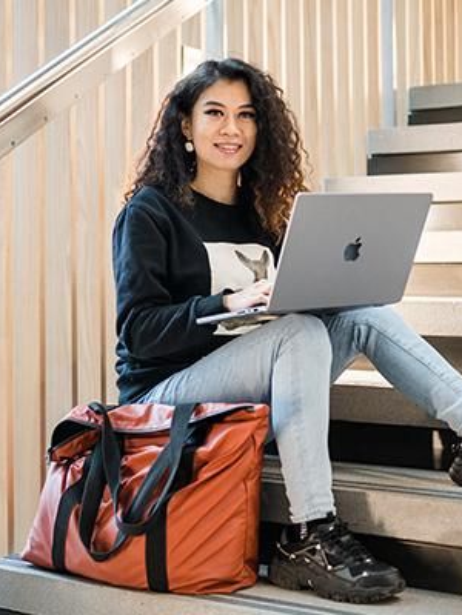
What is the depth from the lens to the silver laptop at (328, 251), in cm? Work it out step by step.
Edges: (197, 323), (431, 195)
True size parallel to the image plane ≈ 41.3 cm
Size in the image = √((431 − 197)² + (323 − 195)²) = 267 px
Focal length ≈ 1220 px
Depth = focal length × true size / size in the image = 1220 × 41.3 / 267 = 188.7 cm
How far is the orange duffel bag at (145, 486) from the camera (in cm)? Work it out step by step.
Edges: (38, 503), (259, 503)
True size parallel to the image plane ≈ 33.3 cm
Size in the image = 259 − 38 = 221 px
Depth = focal length × true size / size in the image = 1220 × 33.3 / 221 = 183.8 cm
